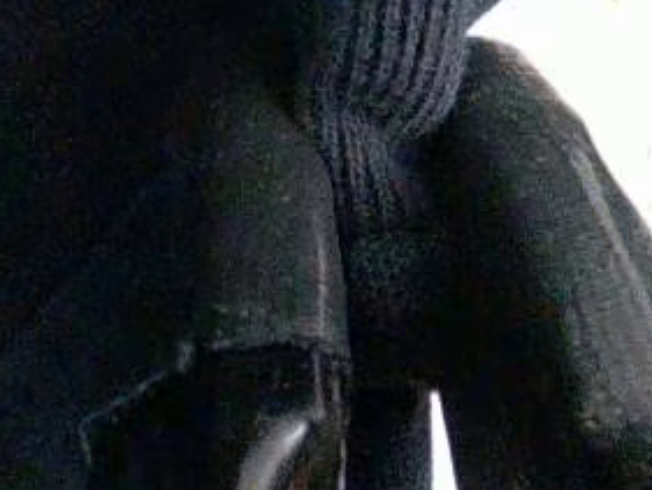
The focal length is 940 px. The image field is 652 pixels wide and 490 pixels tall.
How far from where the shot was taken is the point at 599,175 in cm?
7.0

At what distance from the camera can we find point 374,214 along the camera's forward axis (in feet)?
0.25

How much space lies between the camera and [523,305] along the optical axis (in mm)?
64

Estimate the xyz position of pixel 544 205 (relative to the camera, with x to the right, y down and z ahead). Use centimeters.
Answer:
(1.5, -0.3, 6.7)

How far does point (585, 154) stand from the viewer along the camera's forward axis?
2.80 inches

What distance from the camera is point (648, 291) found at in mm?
64

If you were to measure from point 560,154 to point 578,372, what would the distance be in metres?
0.02

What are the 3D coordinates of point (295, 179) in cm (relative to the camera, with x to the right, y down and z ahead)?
(-0.2, -0.5, 6.7)

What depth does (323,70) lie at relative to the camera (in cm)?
7.1

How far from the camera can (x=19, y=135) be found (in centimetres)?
10.2

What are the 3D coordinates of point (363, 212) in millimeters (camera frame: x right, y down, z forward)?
(3, -3, 75)

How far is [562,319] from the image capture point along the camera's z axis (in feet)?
0.20

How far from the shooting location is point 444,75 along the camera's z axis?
0.240ft
